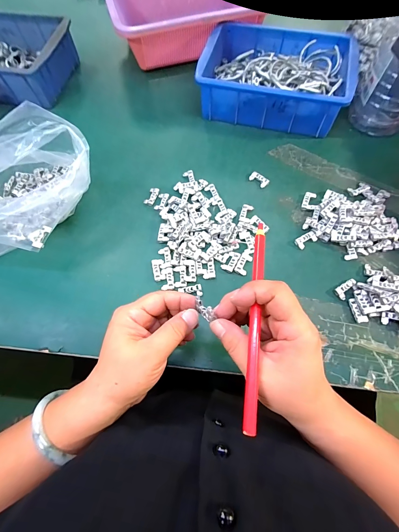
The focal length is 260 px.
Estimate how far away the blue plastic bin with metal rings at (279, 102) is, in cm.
46.0
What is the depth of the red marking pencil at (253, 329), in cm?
20.6
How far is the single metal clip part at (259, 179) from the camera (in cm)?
41.4
